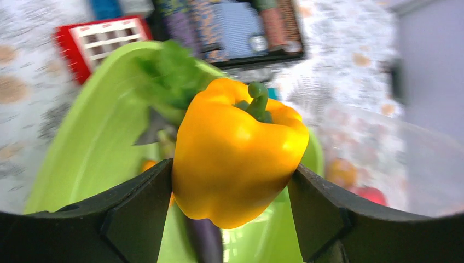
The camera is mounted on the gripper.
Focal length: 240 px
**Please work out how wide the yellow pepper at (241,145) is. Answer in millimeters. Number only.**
61

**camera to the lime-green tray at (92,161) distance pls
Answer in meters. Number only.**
0.278

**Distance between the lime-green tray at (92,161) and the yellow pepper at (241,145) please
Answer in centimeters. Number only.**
24.4

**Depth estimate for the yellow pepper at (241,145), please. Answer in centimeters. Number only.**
10.6

